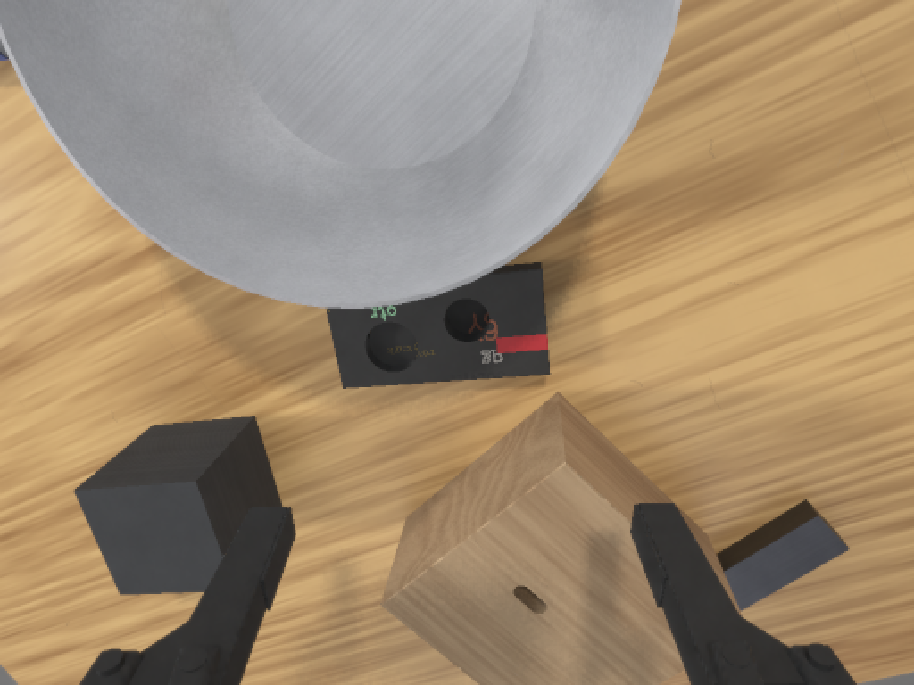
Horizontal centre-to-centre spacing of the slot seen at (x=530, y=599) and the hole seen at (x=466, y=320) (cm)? 9.3 cm
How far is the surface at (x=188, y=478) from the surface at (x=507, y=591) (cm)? 12.1 cm
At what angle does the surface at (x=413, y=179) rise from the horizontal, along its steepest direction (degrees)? 41°
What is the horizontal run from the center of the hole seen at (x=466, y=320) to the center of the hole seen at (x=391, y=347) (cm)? 3.1 cm
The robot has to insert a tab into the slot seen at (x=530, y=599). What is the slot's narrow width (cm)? 0.6 cm
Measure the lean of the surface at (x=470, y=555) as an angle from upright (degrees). 90°
